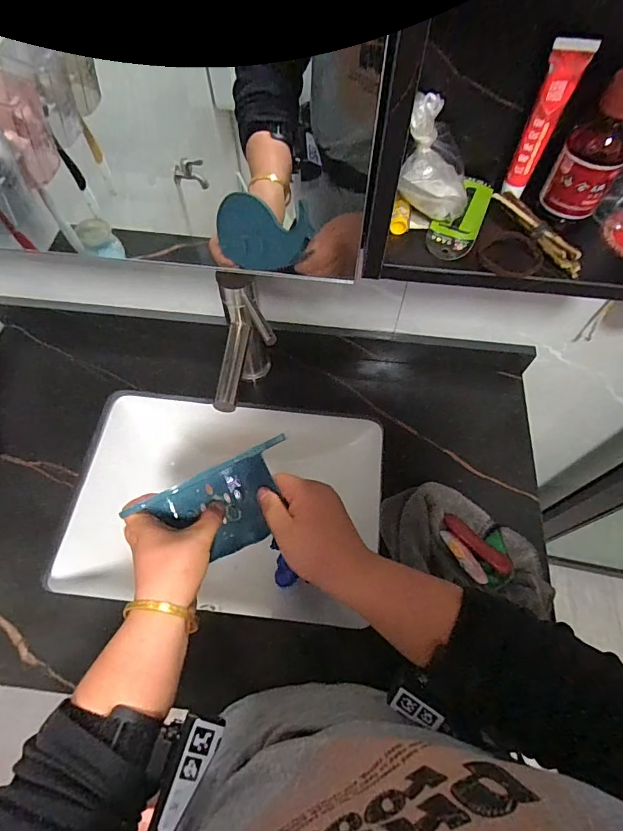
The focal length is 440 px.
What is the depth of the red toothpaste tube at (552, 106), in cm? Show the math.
Endpoints: (583, 38), (502, 192)
Actual size ≈ 13.3 cm
Size in the image = √((583 - 502)² + (192 - 38)²) = 174 px
Distance = focal length · actual size / size in the image = 440 · 13.3 / 174 = 33.6 cm
